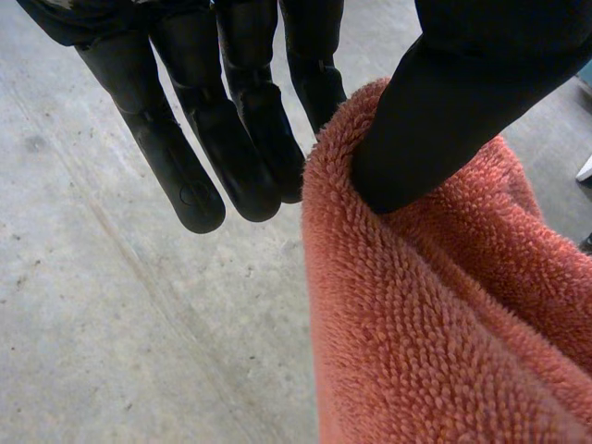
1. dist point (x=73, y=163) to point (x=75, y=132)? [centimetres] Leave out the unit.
8.5
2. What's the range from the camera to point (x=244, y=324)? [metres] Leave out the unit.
0.721
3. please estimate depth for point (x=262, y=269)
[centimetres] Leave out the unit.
79.6
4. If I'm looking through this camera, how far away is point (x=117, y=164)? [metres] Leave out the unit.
0.799
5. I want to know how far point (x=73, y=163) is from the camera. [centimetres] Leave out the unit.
76.2
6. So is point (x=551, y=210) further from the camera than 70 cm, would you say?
Yes.
